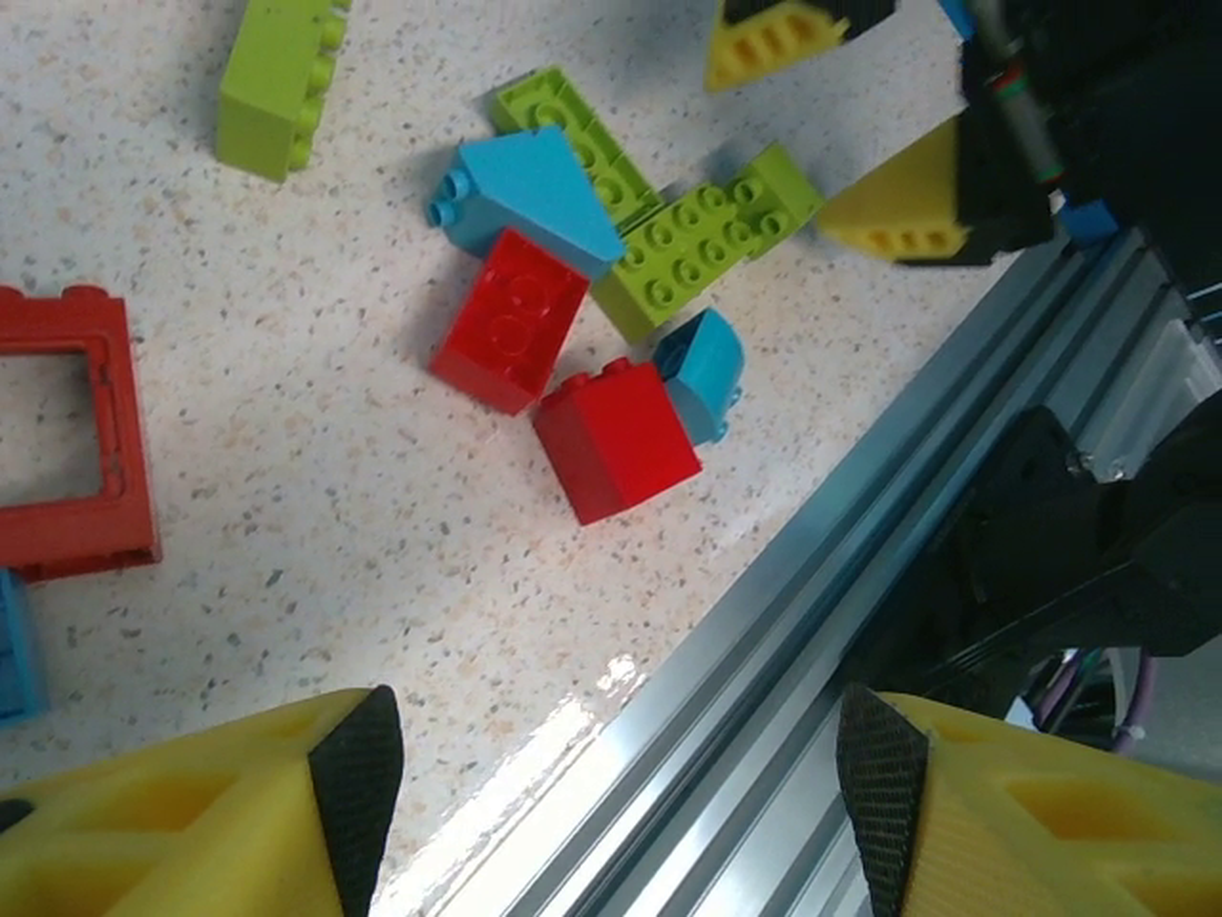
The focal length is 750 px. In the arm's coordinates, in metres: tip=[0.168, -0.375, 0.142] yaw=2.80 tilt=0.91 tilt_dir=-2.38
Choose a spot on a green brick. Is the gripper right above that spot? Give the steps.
Green brick: at (774, 199)
Going straight down, the gripper lands at: (384, 709)
Gap right in the image: about 0.119 m
Gap up in the image: about 0.185 m
Image right, in the arm's axes = (cos(yaw), sin(yaw)) = (cos(2.80), sin(2.80)) = (-0.942, 0.335)
Image up, in the arm's axes = (-sin(yaw), cos(yaw)) = (-0.335, -0.942)
Move = gap right * image right + gap up * image up = 0.119 * (-0.942, 0.335) + 0.185 * (-0.335, -0.942) = (-0.174, -0.134) m
Target = tip + move = (0.168, -0.375) + (-0.174, -0.134) = (-0.006, -0.509) m
Distance to move = sqrt((-0.174)^2 + (-0.134)^2) = 0.220 m
Lined up (within 0.02 m)? 0.220 >= 0.02, so no
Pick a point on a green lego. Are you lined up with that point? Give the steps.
Green lego: at (281, 58)
Going straight down, the gripper lands at: (384, 709)
Gap right in the image: about -0.053 m
Gap up in the image: about 0.168 m
Image right, in the arm's axes = (cos(yaw), sin(yaw)) = (cos(2.80), sin(2.80)) = (-0.942, 0.335)
Image up, in the arm's axes = (-sin(yaw), cos(yaw)) = (-0.335, -0.942)
Move = gap right * image right + gap up * image up = -0.053 * (-0.942, 0.335) + 0.168 * (-0.335, -0.942) = (-0.006, -0.176) m
Target = tip + move = (0.168, -0.375) + (-0.006, -0.176) = (0.162, -0.551) m
Distance to move = sqrt((-0.006)^2 + (-0.176)^2) = 0.176 m
Lined up (within 0.02 m)? 0.176 >= 0.02, so no
